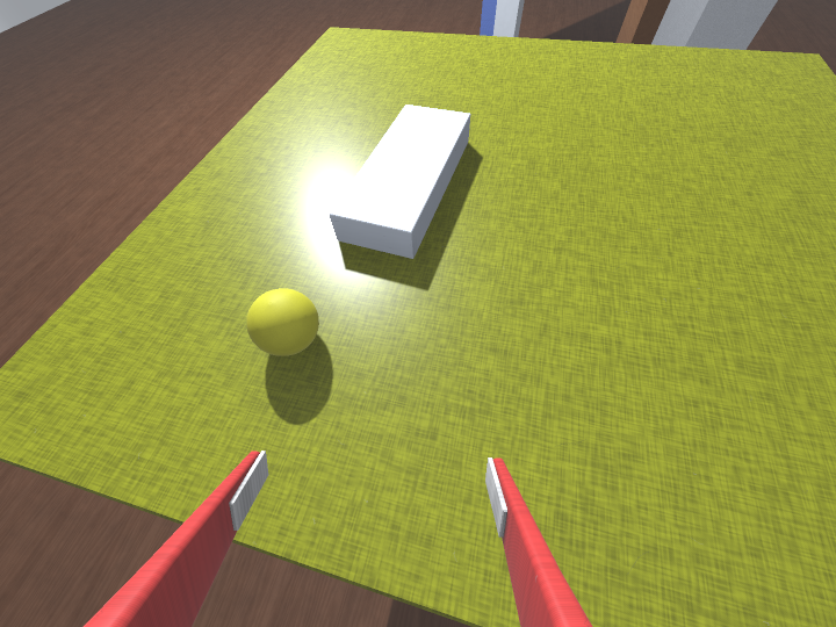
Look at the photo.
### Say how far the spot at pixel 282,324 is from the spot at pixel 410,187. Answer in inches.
8 inches.

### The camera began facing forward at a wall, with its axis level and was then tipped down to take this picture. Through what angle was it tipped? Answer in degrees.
58 deg.

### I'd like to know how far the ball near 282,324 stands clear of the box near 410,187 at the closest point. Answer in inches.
4 inches.

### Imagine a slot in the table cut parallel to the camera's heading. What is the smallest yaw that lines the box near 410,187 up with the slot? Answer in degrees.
23 deg.

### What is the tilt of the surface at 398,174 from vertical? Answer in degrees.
90 deg.

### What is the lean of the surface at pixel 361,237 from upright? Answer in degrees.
0 deg.

